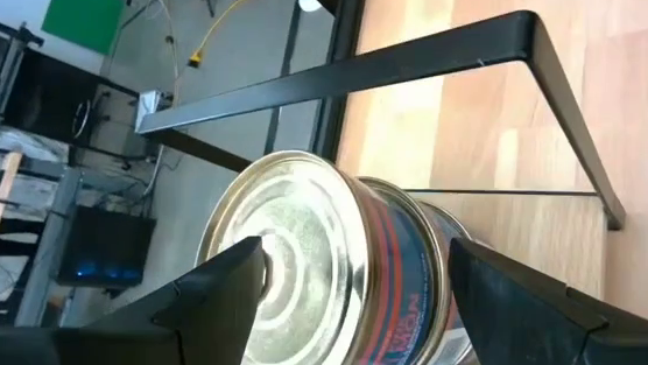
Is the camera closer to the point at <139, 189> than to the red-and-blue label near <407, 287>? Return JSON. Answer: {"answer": false}
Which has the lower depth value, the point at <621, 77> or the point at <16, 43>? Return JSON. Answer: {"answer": "point at <621, 77>"}
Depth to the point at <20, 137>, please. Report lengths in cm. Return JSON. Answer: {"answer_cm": 279.7}
